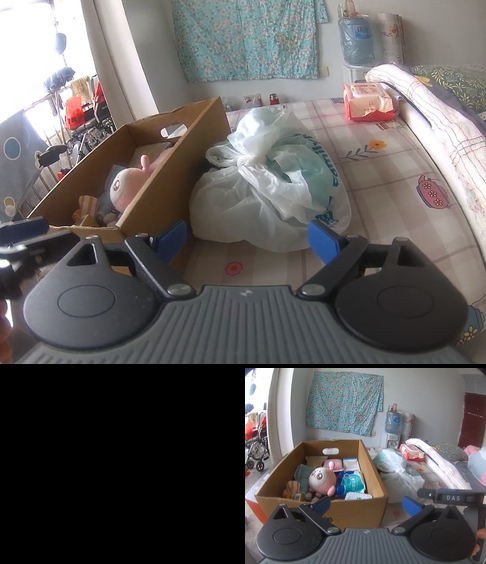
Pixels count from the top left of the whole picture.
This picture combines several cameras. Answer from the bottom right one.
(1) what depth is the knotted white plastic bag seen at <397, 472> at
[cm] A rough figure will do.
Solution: 35 centimetres.
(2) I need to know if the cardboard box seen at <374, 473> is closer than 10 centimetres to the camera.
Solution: No.
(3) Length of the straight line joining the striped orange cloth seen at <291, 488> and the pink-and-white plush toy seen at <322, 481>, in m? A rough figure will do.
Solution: 0.10 metres.
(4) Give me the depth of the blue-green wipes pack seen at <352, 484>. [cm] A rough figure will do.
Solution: 33 centimetres.
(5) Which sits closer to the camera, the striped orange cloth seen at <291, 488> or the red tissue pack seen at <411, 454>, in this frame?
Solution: The striped orange cloth.
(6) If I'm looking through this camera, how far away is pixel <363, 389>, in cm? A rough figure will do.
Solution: 158 centimetres.
